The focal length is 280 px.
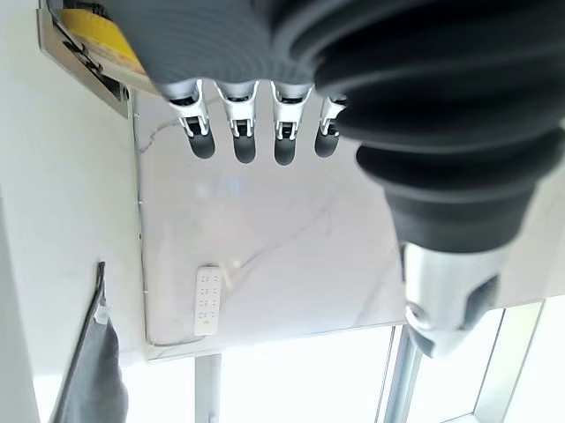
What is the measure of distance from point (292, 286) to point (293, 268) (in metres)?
0.066

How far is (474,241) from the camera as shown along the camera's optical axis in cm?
6.7

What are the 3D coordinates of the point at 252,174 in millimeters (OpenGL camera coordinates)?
(-97, 147, -776)

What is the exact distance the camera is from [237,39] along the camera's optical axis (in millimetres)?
61

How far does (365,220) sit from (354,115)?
91.6 centimetres

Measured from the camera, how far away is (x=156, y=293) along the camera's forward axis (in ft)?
2.510

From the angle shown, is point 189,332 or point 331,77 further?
point 189,332

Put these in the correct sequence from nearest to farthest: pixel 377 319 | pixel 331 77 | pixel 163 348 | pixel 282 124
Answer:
pixel 331 77 → pixel 282 124 → pixel 163 348 → pixel 377 319

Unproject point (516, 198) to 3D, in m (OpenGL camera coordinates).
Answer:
(0.051, 0.006, -0.061)

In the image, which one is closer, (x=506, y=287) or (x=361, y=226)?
(x=361, y=226)

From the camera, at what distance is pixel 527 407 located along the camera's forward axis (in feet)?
4.845

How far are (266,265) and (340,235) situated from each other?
26.9 cm

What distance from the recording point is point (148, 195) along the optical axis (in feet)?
2.287

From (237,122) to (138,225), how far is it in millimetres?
612

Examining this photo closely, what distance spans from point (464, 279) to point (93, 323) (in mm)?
374

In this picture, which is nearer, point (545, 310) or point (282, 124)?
point (282, 124)

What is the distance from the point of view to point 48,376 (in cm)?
22.2

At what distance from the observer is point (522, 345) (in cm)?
148.3

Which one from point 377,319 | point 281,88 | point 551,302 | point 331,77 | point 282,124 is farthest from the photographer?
point 551,302

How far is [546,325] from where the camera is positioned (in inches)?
55.42

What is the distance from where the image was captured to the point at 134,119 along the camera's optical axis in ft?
2.104

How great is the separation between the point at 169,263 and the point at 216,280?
0.136 m

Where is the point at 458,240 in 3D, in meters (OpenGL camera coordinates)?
(0.042, -0.003, -0.068)
